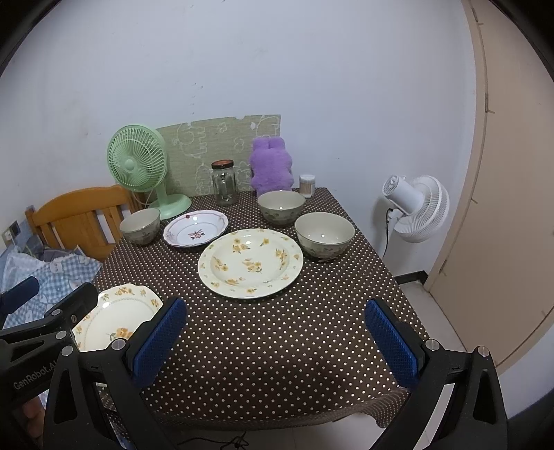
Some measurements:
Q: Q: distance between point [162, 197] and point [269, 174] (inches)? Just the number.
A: 14.3
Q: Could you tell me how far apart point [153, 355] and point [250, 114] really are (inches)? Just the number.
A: 28.2
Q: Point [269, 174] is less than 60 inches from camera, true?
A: Yes.
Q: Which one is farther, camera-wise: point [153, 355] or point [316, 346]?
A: point [316, 346]
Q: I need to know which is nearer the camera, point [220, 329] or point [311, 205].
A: point [220, 329]
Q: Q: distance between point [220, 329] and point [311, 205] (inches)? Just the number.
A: 18.4
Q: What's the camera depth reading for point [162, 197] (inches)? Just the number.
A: 25.0
